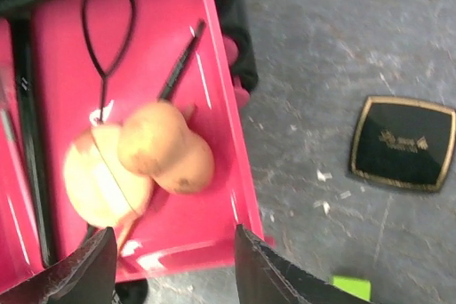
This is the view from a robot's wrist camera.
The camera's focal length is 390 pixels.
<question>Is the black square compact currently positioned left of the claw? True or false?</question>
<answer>False.</answer>
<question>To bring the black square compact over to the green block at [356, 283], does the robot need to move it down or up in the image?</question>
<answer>down</answer>
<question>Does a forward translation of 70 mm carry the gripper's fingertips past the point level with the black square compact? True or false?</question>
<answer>False.</answer>
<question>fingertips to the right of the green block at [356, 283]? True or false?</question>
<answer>False.</answer>
